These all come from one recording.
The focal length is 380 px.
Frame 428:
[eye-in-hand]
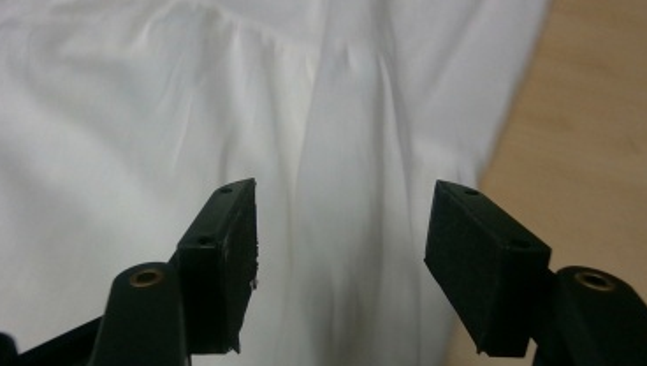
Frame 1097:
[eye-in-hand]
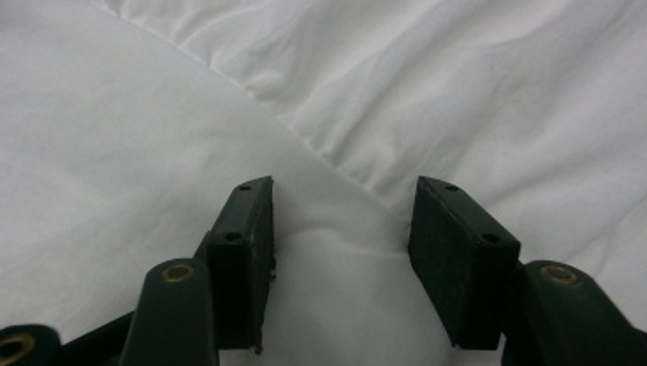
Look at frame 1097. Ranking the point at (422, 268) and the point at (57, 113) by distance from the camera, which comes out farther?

The point at (57, 113)

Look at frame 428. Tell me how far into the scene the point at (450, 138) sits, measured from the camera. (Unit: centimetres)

21.7 cm

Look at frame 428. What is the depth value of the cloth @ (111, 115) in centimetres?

23.9 cm

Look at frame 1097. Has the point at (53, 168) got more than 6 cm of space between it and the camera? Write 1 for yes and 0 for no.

1

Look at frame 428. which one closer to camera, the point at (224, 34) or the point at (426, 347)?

The point at (426, 347)

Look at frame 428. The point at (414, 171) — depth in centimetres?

20.4 cm

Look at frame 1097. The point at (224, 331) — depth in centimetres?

7.7 cm

